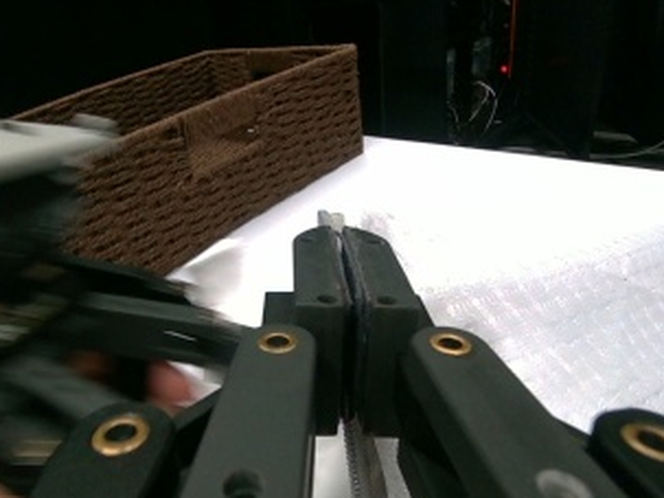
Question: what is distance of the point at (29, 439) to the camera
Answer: Estimated at 11.7 centimetres.

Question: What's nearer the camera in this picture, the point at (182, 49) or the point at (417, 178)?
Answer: The point at (417, 178) is nearer.

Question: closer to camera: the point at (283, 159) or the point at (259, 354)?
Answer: The point at (259, 354) is in front.

